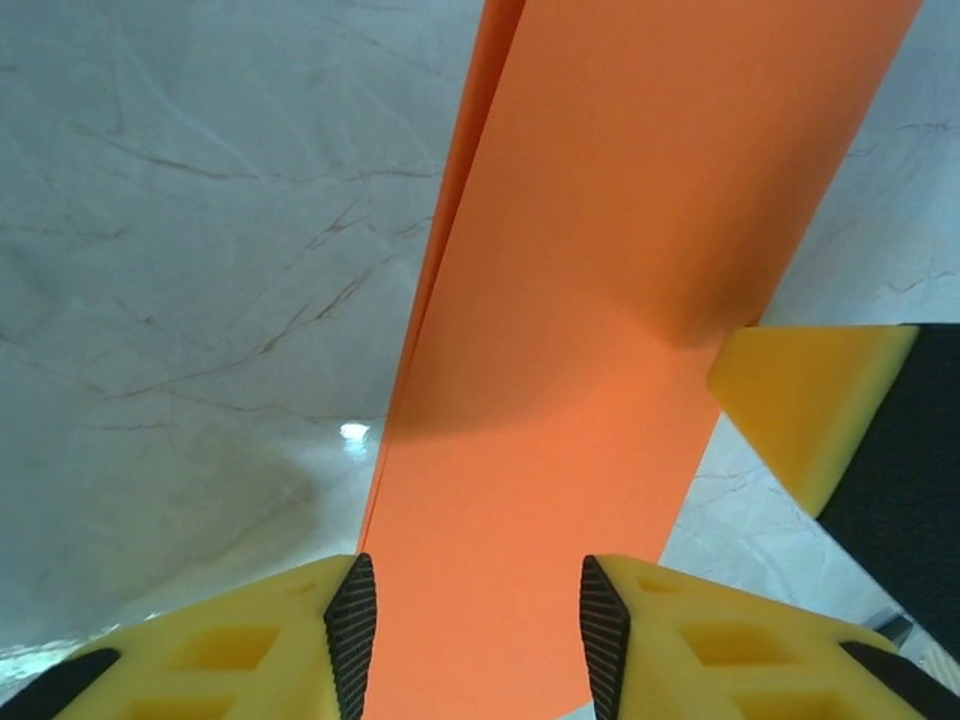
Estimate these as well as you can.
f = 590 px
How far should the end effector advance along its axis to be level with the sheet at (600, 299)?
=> Something like 3.7 cm.
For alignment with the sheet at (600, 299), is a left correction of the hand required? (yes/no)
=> No
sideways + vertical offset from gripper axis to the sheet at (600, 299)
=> Shift 2.4 cm to the right and 3.4 cm up.
